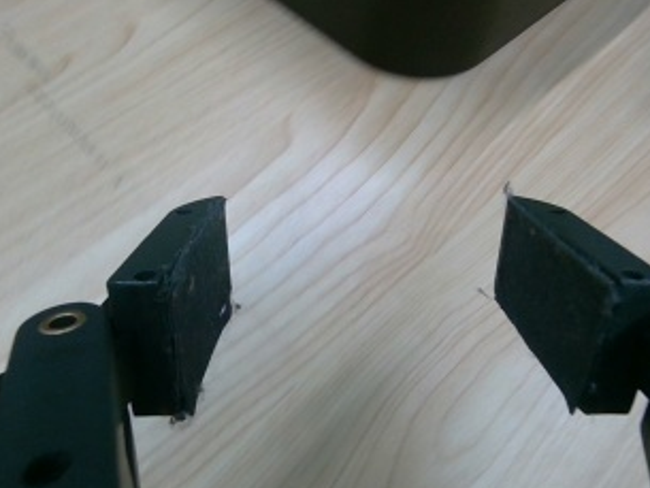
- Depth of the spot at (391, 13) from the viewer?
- 7.2 inches
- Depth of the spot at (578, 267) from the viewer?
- 3.1 inches
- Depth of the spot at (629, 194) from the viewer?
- 7.2 inches
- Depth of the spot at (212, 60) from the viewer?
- 8.3 inches
